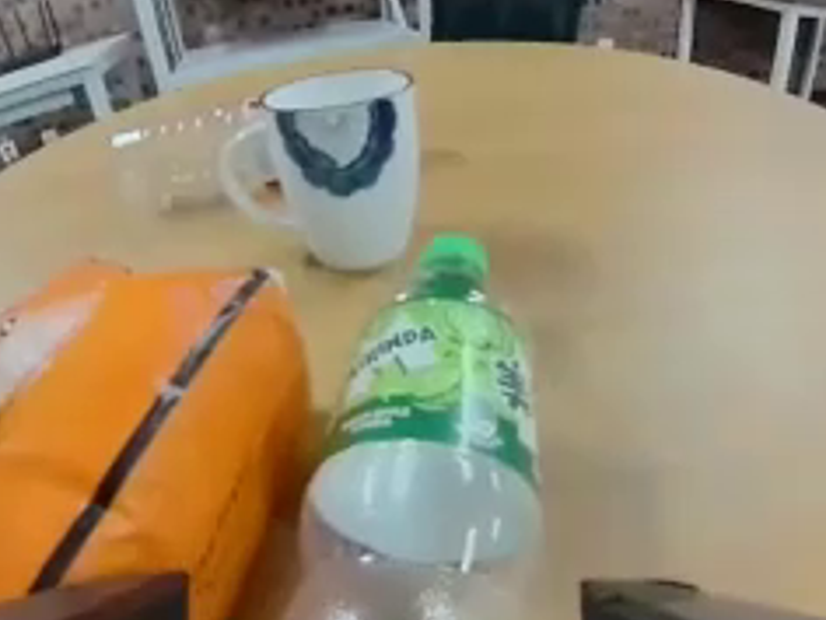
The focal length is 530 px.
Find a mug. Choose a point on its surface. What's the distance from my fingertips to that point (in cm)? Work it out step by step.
Where the fingertips would meet: at (348, 572), depth ≈ 10.7 cm
Mug: at (334, 134), depth ≈ 23.0 cm
Forward = object depth − fingertip depth = 23.0 − 10.7 = 12.3 cm
Right of the fingertips ≈ -1.4 cm
Down from the fingertips ≈ -13.9 cm
Total distance = √(forward² + right² + down²) = √(12.3² + (-1.4)² + (-13.9)²) = 18.6 cm
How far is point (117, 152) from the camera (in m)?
0.368
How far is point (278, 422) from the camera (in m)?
0.161
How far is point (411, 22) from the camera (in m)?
2.277
